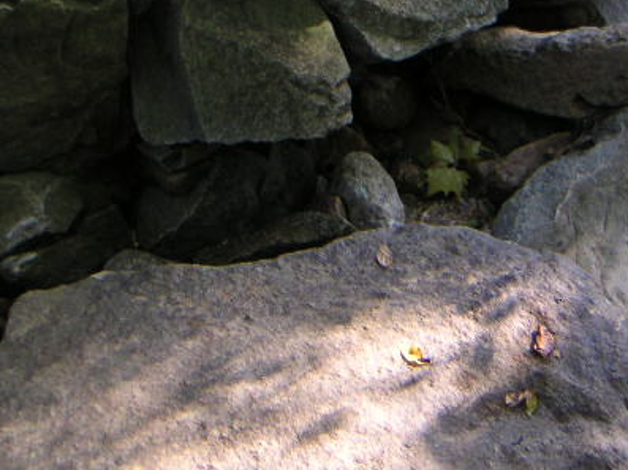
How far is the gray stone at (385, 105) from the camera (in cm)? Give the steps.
Edge pixels: (354, 101), (417, 101)
Real span: about 12.4 cm
Apparent span = 417 - 354 = 63 px
Focal length: about 1230 px
Distance from the camera = focal length * real span / apparent span = 1230 * 12.4 / 63 = 242.1 cm
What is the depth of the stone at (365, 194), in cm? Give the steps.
Edge pixels: (364, 151), (364, 229)
Real span: about 14.0 cm
Apparent span = 229 - 151 = 78 px
Distance from the camera = focal length * real span / apparent span = 1230 * 14.0 / 78 = 220.8 cm
